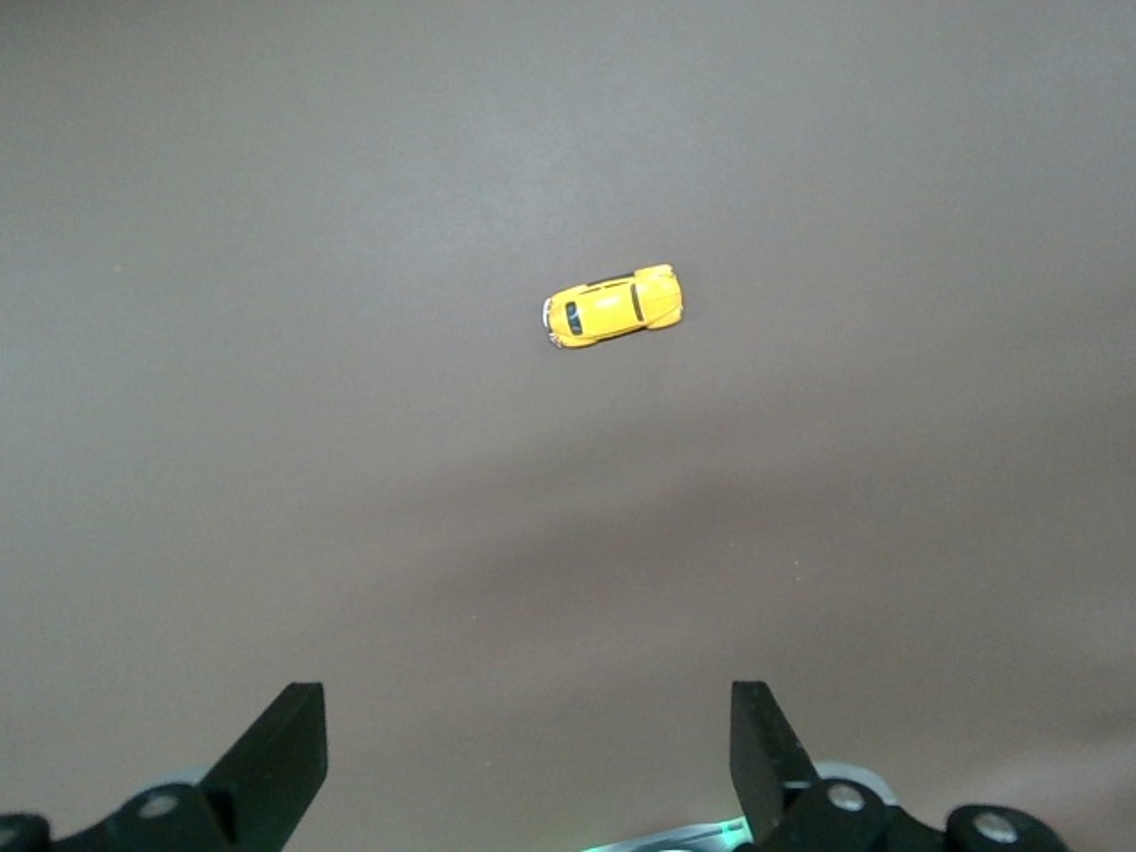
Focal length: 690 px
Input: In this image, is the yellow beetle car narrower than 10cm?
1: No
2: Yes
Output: 2: Yes
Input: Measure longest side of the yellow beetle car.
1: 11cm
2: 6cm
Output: 1: 11cm
